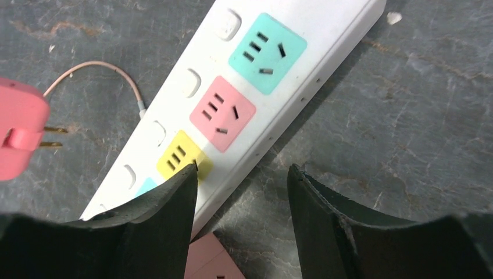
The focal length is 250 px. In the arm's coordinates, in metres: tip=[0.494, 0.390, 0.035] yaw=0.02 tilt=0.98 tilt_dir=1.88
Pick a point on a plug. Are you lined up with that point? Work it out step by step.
Plug: at (20, 136)
Going straight down, the gripper lands at: (242, 168)
Offset right in the image ≈ -0.133 m
Offset up in the image ≈ 0.020 m
Image right, in the arm's axes = (cos(yaw), sin(yaw)) = (cos(0.02), sin(0.02)) = (1.000, 0.020)
Image up, in the arm's axes = (-sin(yaw), cos(yaw)) = (-0.020, 1.000)
Move = offset right × image right + offset up × image up = -0.133 × (1.000, 0.020) + 0.020 × (-0.020, 1.000) = (-0.133, 0.017) m
New position = tip + move = (0.494, 0.390) + (-0.133, 0.017) = (0.361, 0.407) m
Length of the move = √((-0.133)² + 0.017²) = 0.134 m
Lined up (within 0.02 m)? 0.134 ≥ 0.02, so no
